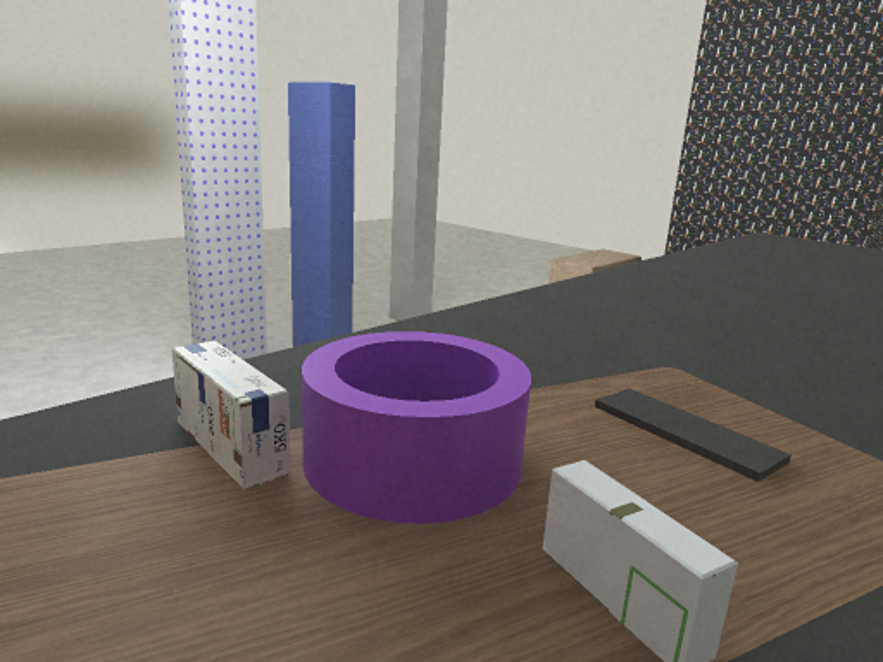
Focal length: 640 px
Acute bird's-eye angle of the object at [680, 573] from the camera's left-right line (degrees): 60 degrees
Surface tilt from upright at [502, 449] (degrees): 0 degrees
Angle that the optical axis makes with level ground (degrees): 18 degrees
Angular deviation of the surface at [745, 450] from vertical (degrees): 90 degrees
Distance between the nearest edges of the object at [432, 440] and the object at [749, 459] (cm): 7.5 cm
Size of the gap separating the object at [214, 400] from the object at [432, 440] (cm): 0.6 cm
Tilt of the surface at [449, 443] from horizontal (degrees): 90 degrees
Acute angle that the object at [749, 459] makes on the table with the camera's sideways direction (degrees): 52 degrees
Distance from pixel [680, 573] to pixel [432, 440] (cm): 10.0 cm
